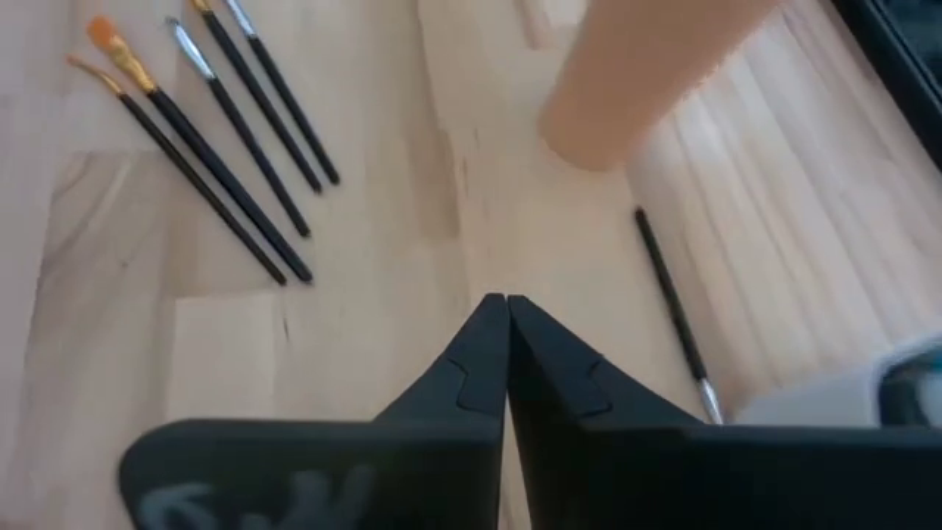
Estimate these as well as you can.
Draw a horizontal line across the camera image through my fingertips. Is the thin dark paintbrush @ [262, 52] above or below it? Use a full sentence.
In the camera image, the thin dark paintbrush @ [262, 52] is above the fingertips.
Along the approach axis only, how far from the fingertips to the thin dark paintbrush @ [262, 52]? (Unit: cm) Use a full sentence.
The along-axis distance from the fingertips to the thin dark paintbrush @ [262, 52] works out to 19.8 cm.
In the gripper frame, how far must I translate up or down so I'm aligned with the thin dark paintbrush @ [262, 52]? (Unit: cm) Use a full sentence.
The gripper's vertical error to the thin dark paintbrush @ [262, 52], expressed in its own frame, is 7.5 cm up.
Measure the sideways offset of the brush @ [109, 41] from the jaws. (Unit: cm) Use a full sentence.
Compared with the fingertips, the brush @ [109, 41] sits off to the side by 20.0 cm to the left.
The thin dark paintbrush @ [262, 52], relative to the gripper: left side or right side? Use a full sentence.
Measured against the claw, the thin dark paintbrush @ [262, 52] lies left.
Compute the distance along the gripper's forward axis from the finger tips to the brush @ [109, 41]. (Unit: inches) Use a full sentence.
Projected onto the approach axis, the distance from the fingertips to the brush @ [109, 41] comes to 7.0 in.
